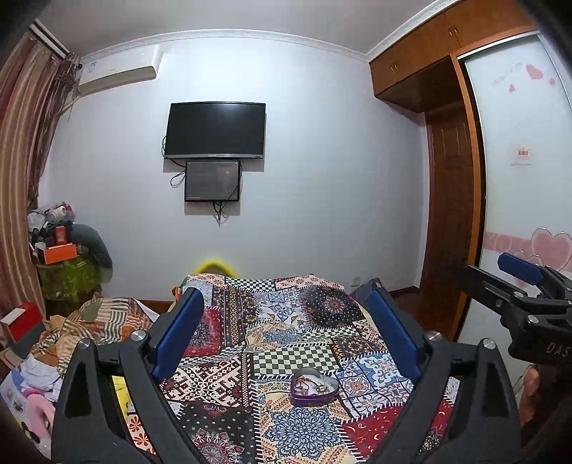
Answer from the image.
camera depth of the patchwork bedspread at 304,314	0.8 m
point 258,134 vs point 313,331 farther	Point 258,134
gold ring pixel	Not in frame
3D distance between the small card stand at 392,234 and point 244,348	Not in frame
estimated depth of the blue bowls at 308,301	Blue bowls not found
